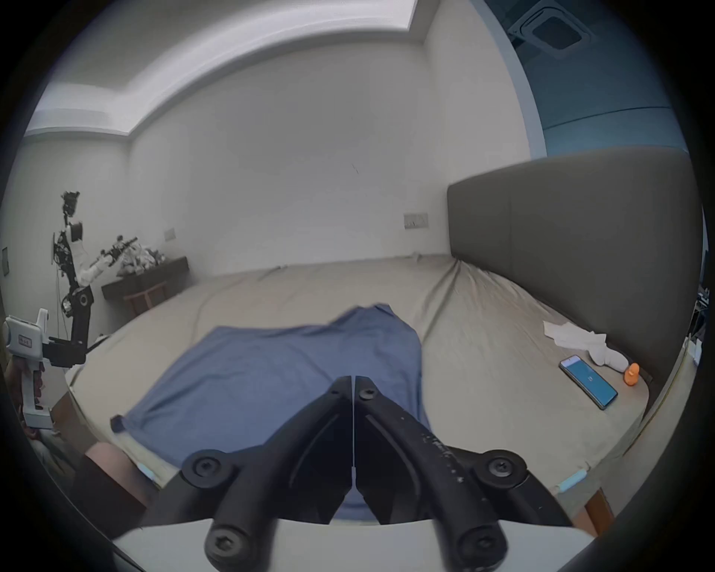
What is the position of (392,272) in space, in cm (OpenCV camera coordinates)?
(18.5, -7.5, 111.5)

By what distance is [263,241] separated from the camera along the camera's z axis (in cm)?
148.4

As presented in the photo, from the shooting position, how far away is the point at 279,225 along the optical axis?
4.750ft

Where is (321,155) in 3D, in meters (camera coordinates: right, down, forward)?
(-0.255, -0.920, 1.283)

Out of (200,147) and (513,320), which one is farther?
(200,147)

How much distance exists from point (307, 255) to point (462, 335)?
4.133ft

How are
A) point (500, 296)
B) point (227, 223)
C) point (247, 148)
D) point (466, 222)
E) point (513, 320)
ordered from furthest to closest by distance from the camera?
point (227, 223) → point (247, 148) → point (466, 222) → point (500, 296) → point (513, 320)

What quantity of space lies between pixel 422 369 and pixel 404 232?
1.207 m

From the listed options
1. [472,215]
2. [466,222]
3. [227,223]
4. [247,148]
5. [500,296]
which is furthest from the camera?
[227,223]

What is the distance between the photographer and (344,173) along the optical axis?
133.0 cm

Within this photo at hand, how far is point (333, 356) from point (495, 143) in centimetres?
184.4

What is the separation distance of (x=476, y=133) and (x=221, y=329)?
1.970 m

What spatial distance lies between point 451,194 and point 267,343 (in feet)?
4.489

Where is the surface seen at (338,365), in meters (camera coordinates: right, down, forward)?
(-0.042, 0.177, 0.451)

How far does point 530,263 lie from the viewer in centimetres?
61.0

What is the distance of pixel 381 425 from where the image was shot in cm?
6.8

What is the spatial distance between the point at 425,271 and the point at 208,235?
1693 mm

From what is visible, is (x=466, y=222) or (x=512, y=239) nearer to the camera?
(x=512, y=239)

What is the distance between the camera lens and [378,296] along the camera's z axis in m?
0.817

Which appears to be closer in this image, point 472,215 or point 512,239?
point 512,239

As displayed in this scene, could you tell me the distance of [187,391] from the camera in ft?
1.150

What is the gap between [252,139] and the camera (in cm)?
122.0

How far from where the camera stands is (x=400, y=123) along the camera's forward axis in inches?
46.94
